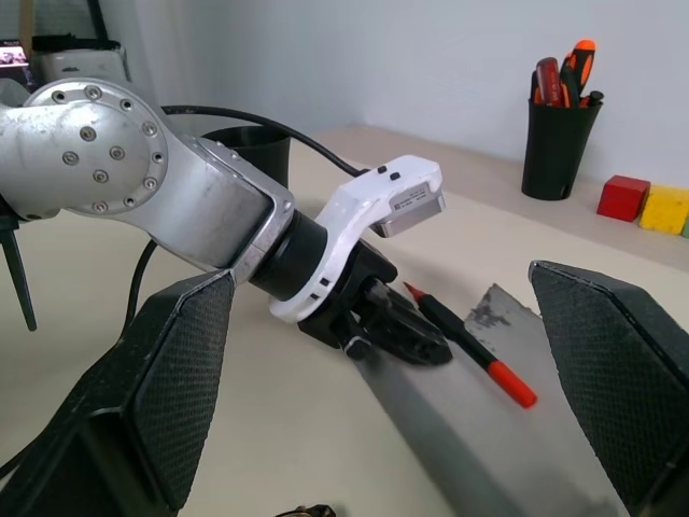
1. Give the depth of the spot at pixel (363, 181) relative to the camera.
Approximately 10 inches.
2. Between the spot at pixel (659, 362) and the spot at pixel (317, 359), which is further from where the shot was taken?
The spot at pixel (317, 359) lies farther out.
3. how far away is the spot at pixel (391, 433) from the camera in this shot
The camera is 9 inches from the spot at pixel (391, 433).
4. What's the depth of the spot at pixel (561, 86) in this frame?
Roughly 19 inches from the viewpoint.
